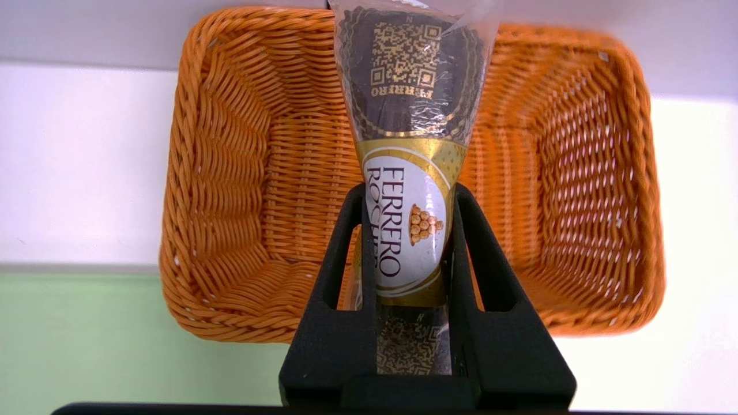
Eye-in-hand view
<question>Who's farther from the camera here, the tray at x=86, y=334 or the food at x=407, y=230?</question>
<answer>The tray.</answer>
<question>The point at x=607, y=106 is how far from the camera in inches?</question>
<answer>~10.1 in.</answer>
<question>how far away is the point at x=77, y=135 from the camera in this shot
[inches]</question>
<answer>~11.9 in.</answer>
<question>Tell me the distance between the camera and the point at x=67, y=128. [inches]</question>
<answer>~11.9 in.</answer>
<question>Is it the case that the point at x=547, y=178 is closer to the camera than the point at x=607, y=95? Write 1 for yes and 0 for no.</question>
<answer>0</answer>
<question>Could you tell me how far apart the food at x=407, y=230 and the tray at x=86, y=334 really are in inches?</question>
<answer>~11.6 in.</answer>
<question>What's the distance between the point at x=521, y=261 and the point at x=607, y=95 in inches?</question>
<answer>~5.3 in.</answer>
